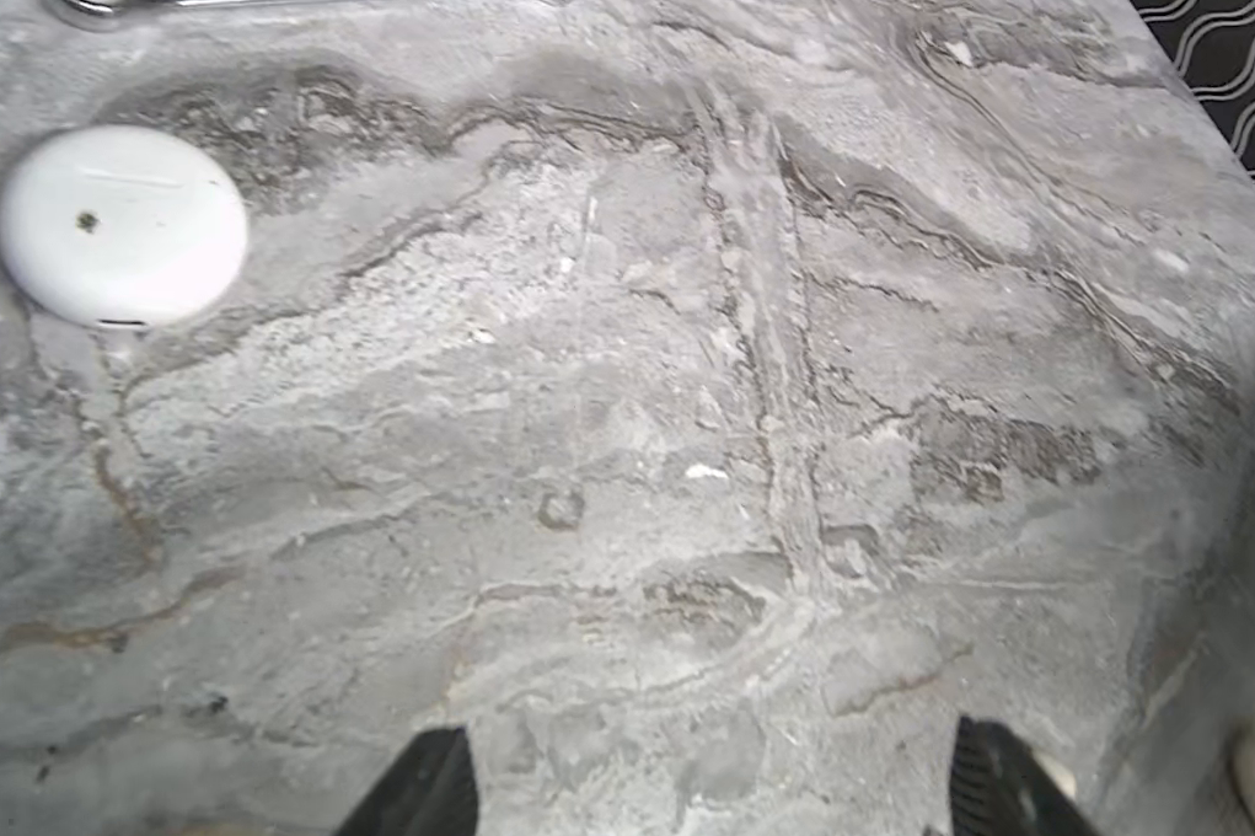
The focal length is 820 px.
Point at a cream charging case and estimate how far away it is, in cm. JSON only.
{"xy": [122, 220], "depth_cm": 19.1}
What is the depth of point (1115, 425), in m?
0.40
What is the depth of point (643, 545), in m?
0.24
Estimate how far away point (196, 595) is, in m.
0.18
